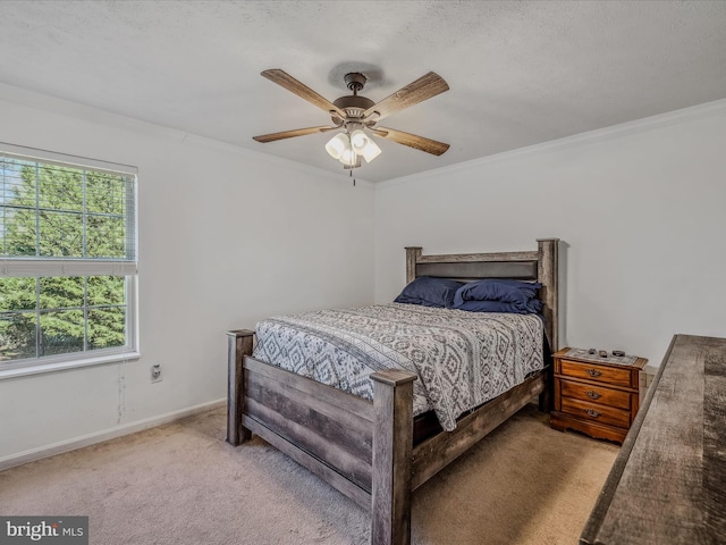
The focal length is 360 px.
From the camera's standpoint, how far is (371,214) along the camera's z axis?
4871 mm

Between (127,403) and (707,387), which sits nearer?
(707,387)

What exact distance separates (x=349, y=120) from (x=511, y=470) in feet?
7.79

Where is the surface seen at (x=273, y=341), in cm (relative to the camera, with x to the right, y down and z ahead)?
(-61, 47, 247)

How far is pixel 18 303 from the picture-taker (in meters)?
2.41

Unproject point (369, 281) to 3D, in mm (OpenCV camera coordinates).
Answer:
(84, 114, 4840)

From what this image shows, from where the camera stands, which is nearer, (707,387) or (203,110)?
(707,387)

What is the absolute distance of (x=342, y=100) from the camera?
2.11m

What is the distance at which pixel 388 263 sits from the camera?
15.7ft

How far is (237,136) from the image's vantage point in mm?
3186

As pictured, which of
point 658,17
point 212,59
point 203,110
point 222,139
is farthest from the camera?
point 222,139

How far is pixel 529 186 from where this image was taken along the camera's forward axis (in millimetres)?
3523

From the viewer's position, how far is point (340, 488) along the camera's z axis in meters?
1.83

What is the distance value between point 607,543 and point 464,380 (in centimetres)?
154

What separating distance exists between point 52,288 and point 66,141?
1046 millimetres

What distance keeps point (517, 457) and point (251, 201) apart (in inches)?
122

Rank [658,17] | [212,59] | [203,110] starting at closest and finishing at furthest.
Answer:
[658,17], [212,59], [203,110]

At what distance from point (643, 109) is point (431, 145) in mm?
1679

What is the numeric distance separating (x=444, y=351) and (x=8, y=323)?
111 inches

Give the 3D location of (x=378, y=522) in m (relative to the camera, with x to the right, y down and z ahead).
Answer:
(0.07, 1.10, 1.58)

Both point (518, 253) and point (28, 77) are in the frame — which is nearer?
point (28, 77)

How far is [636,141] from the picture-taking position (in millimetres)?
2908

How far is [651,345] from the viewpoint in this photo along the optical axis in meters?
2.84
